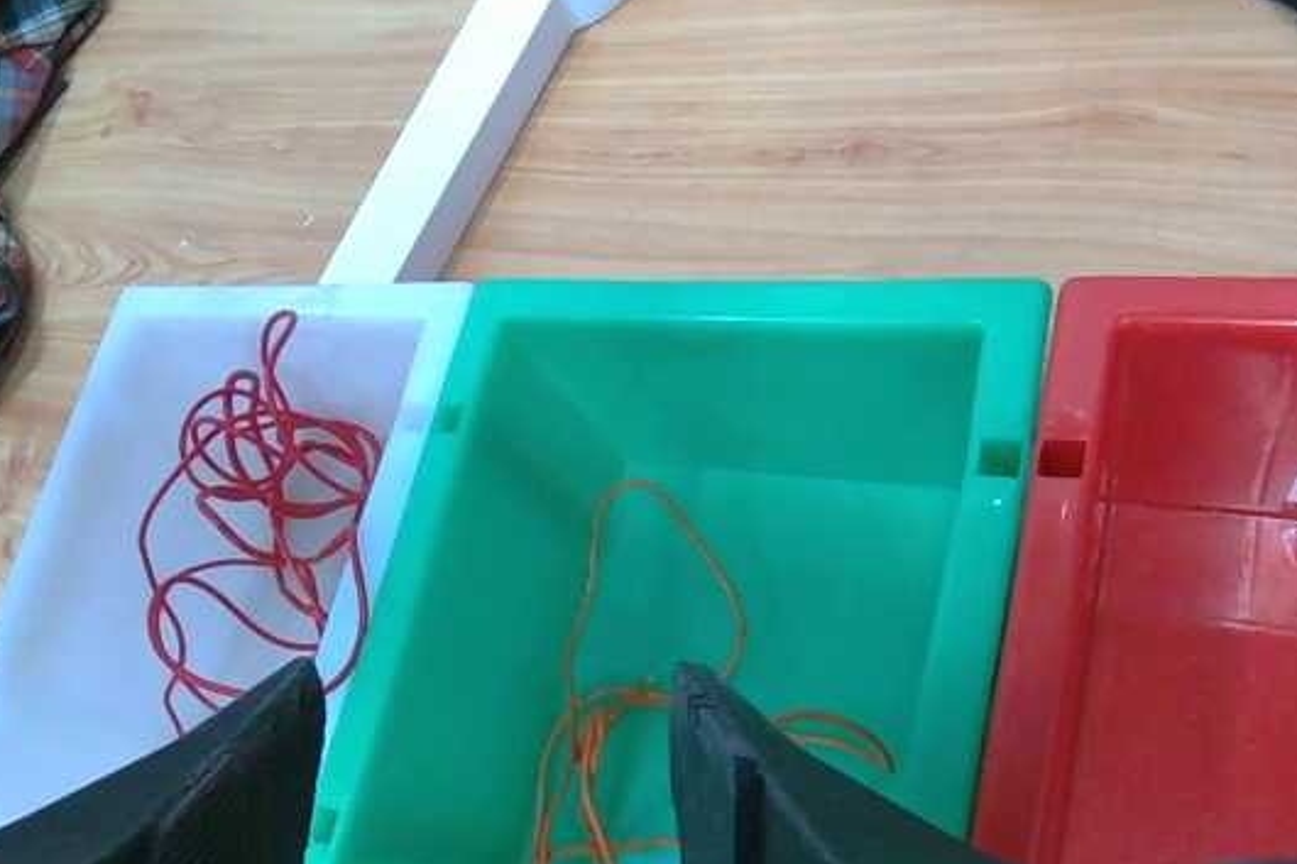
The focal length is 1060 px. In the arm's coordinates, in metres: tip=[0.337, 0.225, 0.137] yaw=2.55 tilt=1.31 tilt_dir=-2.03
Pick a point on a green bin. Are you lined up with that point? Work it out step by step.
Green bin: at (813, 405)
Spot straight below the gripper: (733, 821)
Offset right in the image ≈ 0.037 m
Offset up in the image ≈ 0.080 m
Image right, in the arm's axes = (cos(yaw), sin(yaw)) = (cos(2.55), sin(2.55)) = (-0.830, 0.558)
Image up, in the arm's axes = (-sin(yaw), cos(yaw)) = (-0.558, -0.830)
Move = offset right * image right + offset up * image up = 0.037 * (-0.830, 0.558) + 0.080 * (-0.558, -0.830) = (-0.075, -0.046) m
Target = tip + move = (0.337, 0.225) + (-0.075, -0.046) = (0.262, 0.179) m
Length of the move = sqrt((-0.075)^2 + (-0.046)^2) = 0.088 m
Lined up (within 0.02 m)? 0.088 >= 0.02, so no
